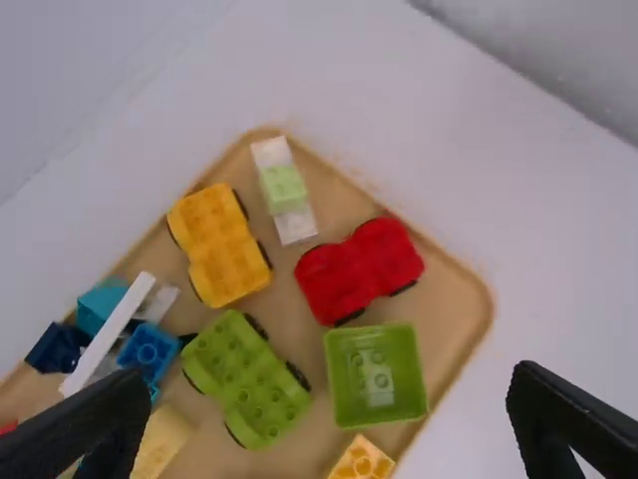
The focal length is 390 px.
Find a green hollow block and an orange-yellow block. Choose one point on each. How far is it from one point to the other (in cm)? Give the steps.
Green hollow block: at (376, 375), depth ~ 27.9 cm
Orange-yellow block: at (361, 462), depth ~ 27.2 cm
Difference across the image ~ 6.0 cm
Depth difference = 27.9 - 27.2 = 0.7 cm
Distance = sqrt(difference across the image**2 + depth difference**2) = sqrt(6.0**2 + 0.7**2) = 6.0 cm
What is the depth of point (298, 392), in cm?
28.0
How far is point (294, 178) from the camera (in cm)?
33.7
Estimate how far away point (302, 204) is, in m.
0.33
